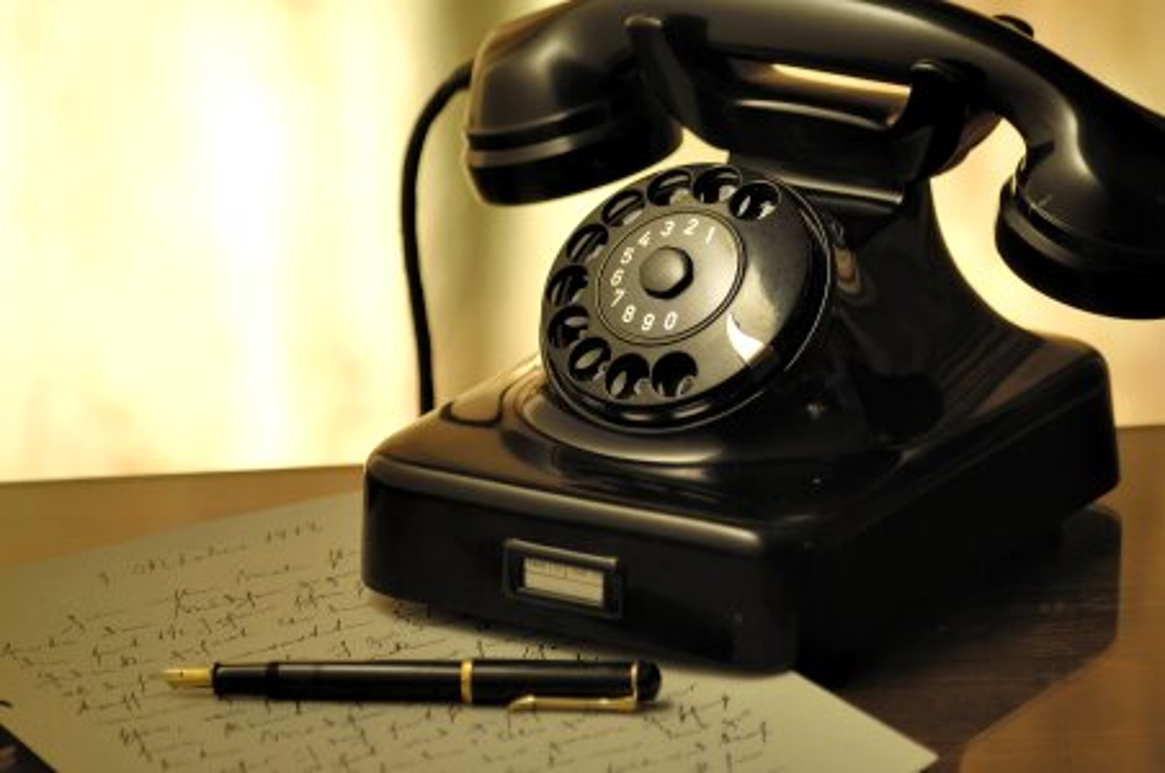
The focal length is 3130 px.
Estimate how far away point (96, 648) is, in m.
0.94
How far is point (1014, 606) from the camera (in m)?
0.96
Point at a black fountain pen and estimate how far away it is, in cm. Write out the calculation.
Location: (442, 681)
Endpoints: (168, 676), (658, 686)
Span in pixels = sqrt((658 - 168)**2 + (686 - 676)**2) = 490 px
Real span ~ 13.8 cm
Depth = focal length * real span / span in pixels = 3130 * 13.8 / 490 = 88.2 cm
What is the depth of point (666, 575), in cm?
89.4
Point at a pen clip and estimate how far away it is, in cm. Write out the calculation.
Location: (581, 702)
Endpoints: (506, 707), (637, 694)
Span in pixels = sqrt((637 - 506)**2 + (707 - 694)**2) = 132 px
Real span ~ 3.7 cm
Depth = focal length * real span / span in pixels = 3130 * 3.7 / 132 = 87.7 cm
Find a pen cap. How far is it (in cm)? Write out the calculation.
Location: (563, 678)
Endpoints: (475, 681), (658, 678)
Span in pixels = sqrt((658 - 475)**2 + (681 - 678)**2) = 183 px
Real span ~ 5.1 cm
Depth = focal length * real span / span in pixels = 3130 * 5.1 / 183 = 87.2 cm
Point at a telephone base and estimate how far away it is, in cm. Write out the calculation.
Location: (725, 516)
Endpoints: (364, 547), (1112, 485)
Span in pixels = sqrt((1112 - 364)**2 + (547 - 485)**2) = 751 px
Real span ~ 21.9 cm
Depth = focal length * real span / span in pixels = 3130 * 21.9 / 751 = 91.3 cm
